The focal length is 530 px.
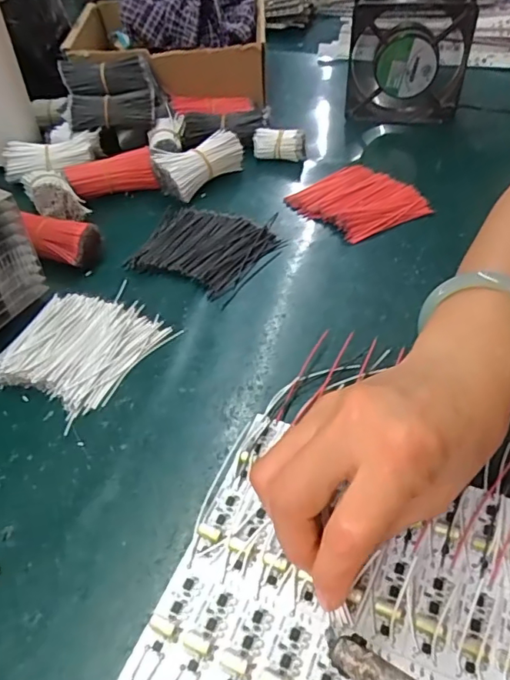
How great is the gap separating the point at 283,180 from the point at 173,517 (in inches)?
14.15

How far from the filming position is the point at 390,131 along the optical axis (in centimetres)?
59.0

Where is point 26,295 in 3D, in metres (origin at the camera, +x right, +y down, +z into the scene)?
(-0.167, -0.032, 0.381)

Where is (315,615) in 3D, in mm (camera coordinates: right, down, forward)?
(27, 124, 240)

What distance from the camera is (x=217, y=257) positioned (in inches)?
16.61

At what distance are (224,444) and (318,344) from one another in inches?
3.84

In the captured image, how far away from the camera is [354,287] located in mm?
401

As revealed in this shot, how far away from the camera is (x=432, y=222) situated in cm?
45.5

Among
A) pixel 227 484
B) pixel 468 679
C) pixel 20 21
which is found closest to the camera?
pixel 468 679

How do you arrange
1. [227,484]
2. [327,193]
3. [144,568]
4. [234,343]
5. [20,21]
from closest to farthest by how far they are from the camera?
[144,568]
[227,484]
[234,343]
[327,193]
[20,21]

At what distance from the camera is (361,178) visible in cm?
49.6

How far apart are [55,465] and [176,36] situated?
53.7cm

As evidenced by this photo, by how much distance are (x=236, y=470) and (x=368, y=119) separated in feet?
1.50

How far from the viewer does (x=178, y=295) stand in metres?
0.40

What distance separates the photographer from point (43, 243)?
1.378 feet

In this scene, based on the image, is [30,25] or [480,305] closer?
[480,305]

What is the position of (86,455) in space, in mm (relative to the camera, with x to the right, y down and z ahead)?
(-98, 67, 304)

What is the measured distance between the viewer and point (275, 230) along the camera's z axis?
0.45 metres

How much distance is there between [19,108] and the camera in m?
0.58

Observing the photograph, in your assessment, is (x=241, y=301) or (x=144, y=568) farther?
(x=241, y=301)

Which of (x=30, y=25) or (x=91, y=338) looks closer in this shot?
(x=91, y=338)

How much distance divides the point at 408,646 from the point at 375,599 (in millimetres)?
22

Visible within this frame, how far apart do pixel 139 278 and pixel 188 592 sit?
245mm
